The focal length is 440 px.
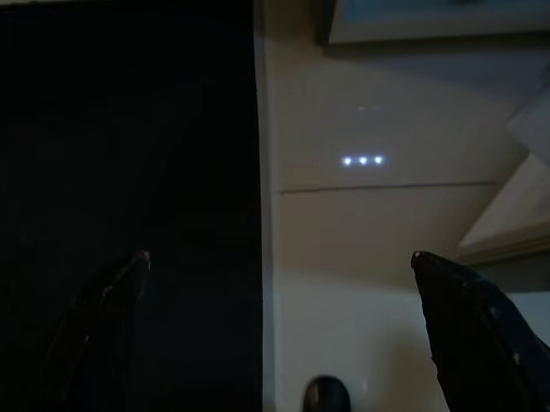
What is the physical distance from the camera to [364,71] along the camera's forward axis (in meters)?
0.799

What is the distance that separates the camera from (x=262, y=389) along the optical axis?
64.4cm

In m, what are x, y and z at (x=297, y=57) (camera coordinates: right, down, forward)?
(0.039, -0.267, 0.799)

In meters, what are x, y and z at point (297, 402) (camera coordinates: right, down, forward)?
(0.033, 0.289, 0.640)

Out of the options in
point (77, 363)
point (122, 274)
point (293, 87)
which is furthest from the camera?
point (293, 87)

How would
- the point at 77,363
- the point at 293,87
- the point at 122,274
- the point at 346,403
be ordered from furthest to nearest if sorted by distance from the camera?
the point at 293,87 > the point at 346,403 > the point at 122,274 > the point at 77,363

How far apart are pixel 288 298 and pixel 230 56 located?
442mm

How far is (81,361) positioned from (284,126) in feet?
2.340

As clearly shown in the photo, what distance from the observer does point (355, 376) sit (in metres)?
0.651

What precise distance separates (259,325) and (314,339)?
0.087m

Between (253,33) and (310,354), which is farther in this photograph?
(253,33)

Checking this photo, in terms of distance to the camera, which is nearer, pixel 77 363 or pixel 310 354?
pixel 77 363

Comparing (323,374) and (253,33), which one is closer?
(323,374)

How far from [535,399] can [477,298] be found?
0.020 metres

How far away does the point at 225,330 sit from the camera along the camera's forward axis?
66.4cm

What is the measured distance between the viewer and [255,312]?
67.3cm

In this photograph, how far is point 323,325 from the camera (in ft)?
2.197

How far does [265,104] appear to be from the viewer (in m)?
0.773

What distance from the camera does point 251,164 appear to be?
74.0cm

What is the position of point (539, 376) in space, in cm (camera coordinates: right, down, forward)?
(4.1, 2.6, 6.9)

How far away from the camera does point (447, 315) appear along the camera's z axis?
0.308 feet

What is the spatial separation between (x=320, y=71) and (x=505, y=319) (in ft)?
2.497
